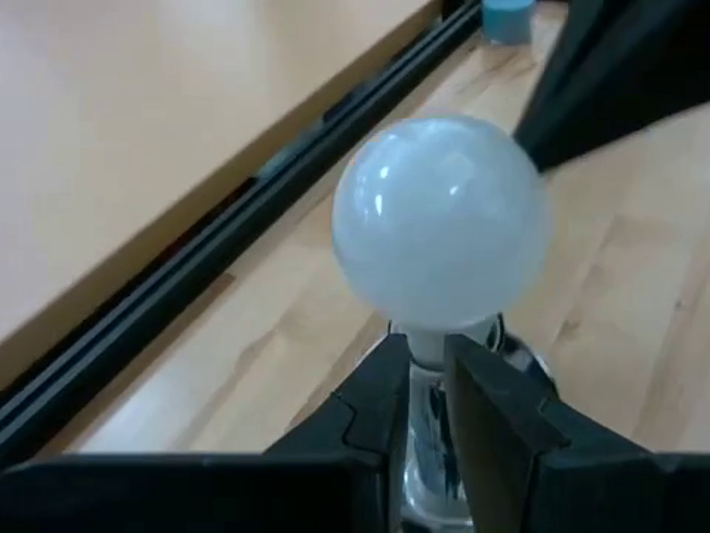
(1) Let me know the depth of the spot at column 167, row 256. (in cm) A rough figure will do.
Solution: About 35 centimetres.
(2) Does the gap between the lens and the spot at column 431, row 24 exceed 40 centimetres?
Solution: Yep.
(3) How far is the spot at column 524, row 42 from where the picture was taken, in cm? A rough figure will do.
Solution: About 44 centimetres.
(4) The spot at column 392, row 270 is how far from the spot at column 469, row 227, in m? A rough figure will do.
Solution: About 0.02 metres.
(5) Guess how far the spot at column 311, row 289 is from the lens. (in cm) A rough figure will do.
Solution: About 29 centimetres.
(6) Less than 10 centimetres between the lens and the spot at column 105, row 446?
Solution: Nope.
